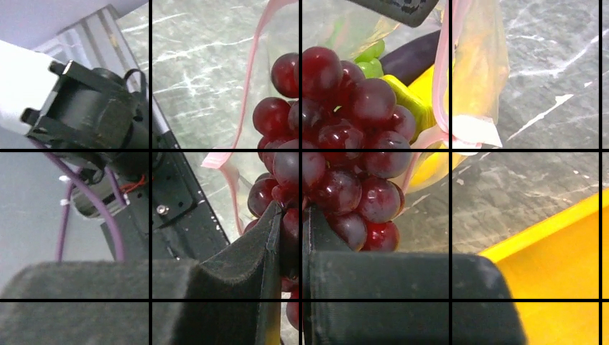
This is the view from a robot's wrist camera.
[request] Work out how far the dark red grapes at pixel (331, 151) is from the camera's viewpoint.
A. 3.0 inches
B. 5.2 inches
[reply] B
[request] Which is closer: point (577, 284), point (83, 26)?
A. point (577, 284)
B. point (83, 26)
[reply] A
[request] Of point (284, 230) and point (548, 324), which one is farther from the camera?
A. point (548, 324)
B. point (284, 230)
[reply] A
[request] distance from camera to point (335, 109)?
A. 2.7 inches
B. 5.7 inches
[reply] B
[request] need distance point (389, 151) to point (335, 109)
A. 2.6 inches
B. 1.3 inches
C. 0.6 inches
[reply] B
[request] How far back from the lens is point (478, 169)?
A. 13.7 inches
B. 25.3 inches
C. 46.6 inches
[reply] A
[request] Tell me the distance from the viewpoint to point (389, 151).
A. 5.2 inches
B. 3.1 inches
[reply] A
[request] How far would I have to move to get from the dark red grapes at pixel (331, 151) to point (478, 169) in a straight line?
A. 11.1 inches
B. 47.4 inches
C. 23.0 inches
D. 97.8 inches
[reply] A
